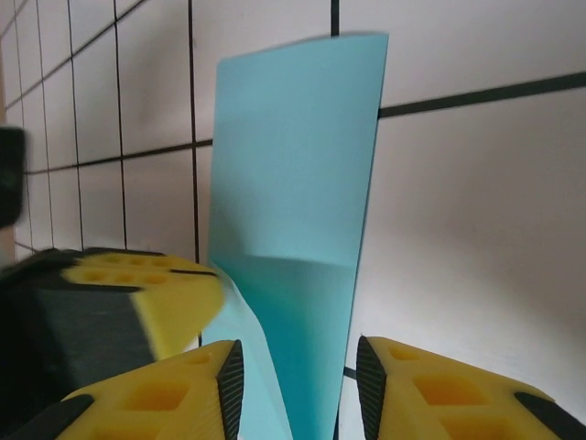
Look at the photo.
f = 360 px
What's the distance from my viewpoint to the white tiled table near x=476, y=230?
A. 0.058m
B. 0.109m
B. 0.109m

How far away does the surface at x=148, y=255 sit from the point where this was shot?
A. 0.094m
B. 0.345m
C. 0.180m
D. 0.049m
C. 0.180m

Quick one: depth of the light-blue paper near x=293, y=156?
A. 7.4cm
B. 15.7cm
B. 15.7cm

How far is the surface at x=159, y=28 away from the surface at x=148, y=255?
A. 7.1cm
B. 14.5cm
B. 14.5cm

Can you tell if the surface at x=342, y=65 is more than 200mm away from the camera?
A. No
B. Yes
A. No

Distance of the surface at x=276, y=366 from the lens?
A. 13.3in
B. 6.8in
B. 6.8in

